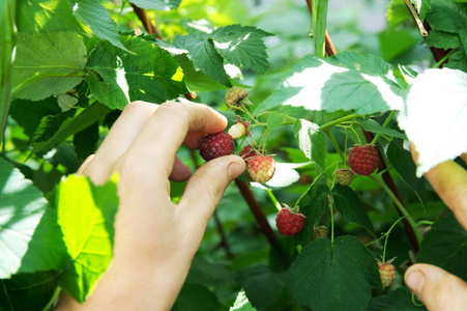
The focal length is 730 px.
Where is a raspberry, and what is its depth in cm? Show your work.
Position in the image: (216, 145)
Endpoints: (200, 151), (232, 140)
Size in pixels = sqrt((232 - 200)^2 + (151 - 140)^2) = 34 px
Physical size: about 2.0 cm
Depth = focal length * physical size / size in pixels = 730 * 2.0 / 34 = 42.9 cm
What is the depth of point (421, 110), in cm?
33.5
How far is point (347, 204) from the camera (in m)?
0.46
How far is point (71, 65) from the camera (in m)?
0.43
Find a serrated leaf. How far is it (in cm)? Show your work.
Position in the image: (340, 85)
Endpoints: (255, 111), (402, 87)
Size in pixels = sqrt((402 - 255)^2 + (111 - 87)^2) = 149 px
Physical size: about 7.5 cm
Depth = focal length * physical size / size in pixels = 730 * 7.5 / 149 = 36.7 cm
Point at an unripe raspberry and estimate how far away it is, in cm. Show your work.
Position in the image: (386, 272)
Endpoints: (383, 260), (388, 285)
Size in pixels = sqrt((388 - 383)^2 + (285 - 260)^2) = 25 px
Physical size: about 1.6 cm
Depth = focal length * physical size / size in pixels = 730 * 1.6 / 25 = 46.7 cm
